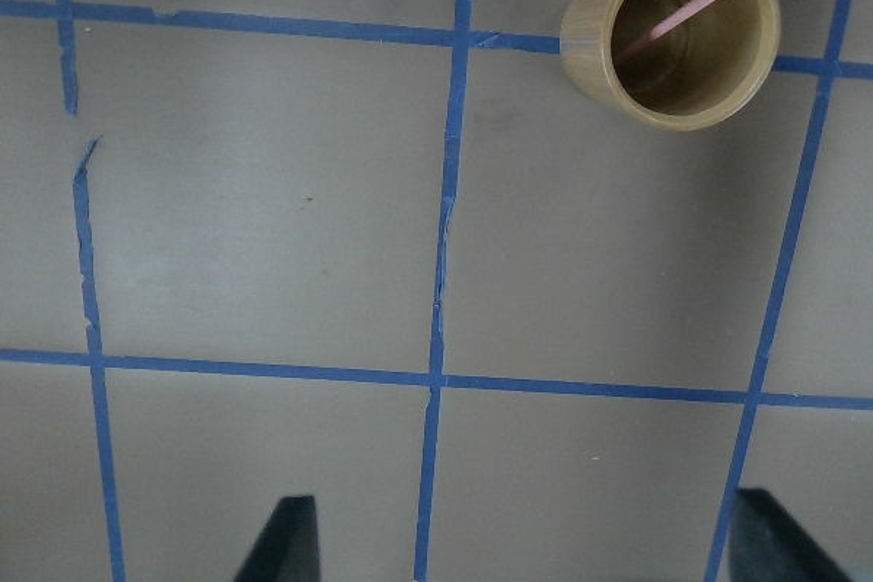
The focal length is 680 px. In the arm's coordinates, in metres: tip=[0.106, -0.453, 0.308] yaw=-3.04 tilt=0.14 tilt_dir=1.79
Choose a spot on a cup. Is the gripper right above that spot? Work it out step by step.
Cup: at (691, 79)
Going straight down, the gripper lands at: (479, 233)
Error right in the picture ≈ 0.122 m
Error up in the picture ≈ 0.098 m
Picture right, in the arm's axes = (cos(yaw), sin(yaw)) = (cos(-3.04), sin(-3.04)) = (-0.995, -0.101)
Picture up, in the arm's axes = (-sin(yaw), cos(yaw)) = (0.101, -0.995)
Move = error right × picture right + error up × picture up = 0.122 × (-0.995, -0.101) + 0.098 × (0.101, -0.995) = (-0.111, -0.110) m
Goal = tip + move = (0.106, -0.453) + (-0.111, -0.110) = (-0.005, -0.563) m
Distance to move = √((-0.111)² + (-0.110)²) = 0.156 m
Lined up (within 0.02 m)? 0.156 ≥ 0.02, so no
